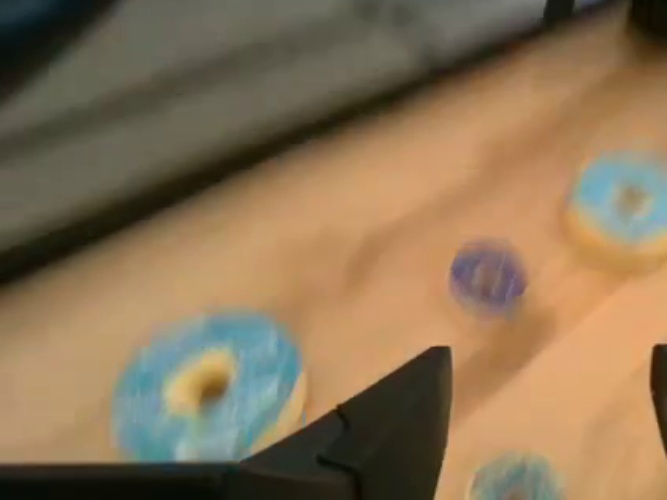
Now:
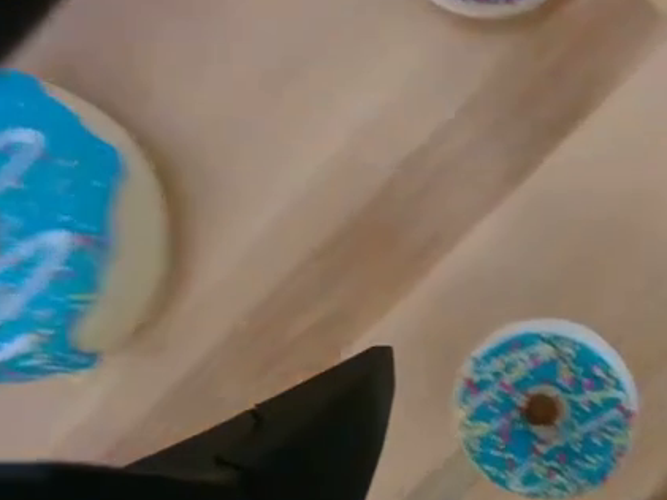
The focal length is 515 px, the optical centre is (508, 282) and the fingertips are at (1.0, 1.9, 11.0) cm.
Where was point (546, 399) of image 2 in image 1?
[518, 497]
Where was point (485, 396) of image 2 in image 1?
[484, 491]
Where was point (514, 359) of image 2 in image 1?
[501, 469]
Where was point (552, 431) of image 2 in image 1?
out of view
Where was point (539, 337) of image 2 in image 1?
[516, 457]
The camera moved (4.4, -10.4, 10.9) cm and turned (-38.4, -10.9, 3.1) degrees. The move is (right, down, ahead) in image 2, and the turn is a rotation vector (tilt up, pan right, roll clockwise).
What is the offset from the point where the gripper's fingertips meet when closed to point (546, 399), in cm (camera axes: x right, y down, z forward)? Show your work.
Same point in image 1: (518, 497)
Lens distortion: small
Corrected for the turn = (518, 497) rotated by (38.4, 10.9, -3.1) degrees = (621, 133)
Shift in y = 133 - 399 = -266 px
Pixels from centre = 133 - 282 = -149 px
Depth = (focal length * move down - pixels from centre * move ahead) / shift = (515 * (-10.4) - (-149) * 10.9) / (-266) = (-5356 - (-1624.1)) / (-266) = -3731.9 / (-266) = 14.0 cm
Right of the camera = (x - centre x) * depth / focal length = (546 - 508) * 14.0 / 515 = 1.0 cm
Down from the camera = (y - centre y) * depth / focal length = (399 - 282) * 14.0 / 515 = 3.2 cm
From the fingertips = (right, down, depth) - fingertips = (1.0, 3.2, 14.0) - (1.0, 1.9, 11.0) = (0.0, 1.3, 3.0) cm
Between the fingers? no
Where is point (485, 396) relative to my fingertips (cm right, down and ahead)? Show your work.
Same point in image 1: (484, 491)
Lens distortion: small
Corrected for the turn = (484, 491) rotated by (38.4, 10.9, -3.1) degrees = (587, 129)
Shift in y = 129 - 396 = -267 px
Pixels from centre = 129 - 282 = -153 px
Depth = (focal length * move down - pixels from centre * move ahead) / shift = (515 * (-10.4) - (-153) * 10.9) / (-267) = (-5356 - (-1667.7)) / (-267) = -3688.3 / (-267) = 13.8 cm
Right of the camera = (x - centre x) * depth / focal length = (485 - 508) * 13.8 / 515 = -0.6 cm
Down from the camera = (y - centre y) * depth / focal length = (396 - 282) * 13.8 / 515 = 3.1 cm
From the fingertips = (right, down, depth) - fingertips = (-0.6, 3.1, 13.8) - (1.0, 1.9, 11.0) = (-1.6, 1.2, 2.8) cm
Between the fingers? no
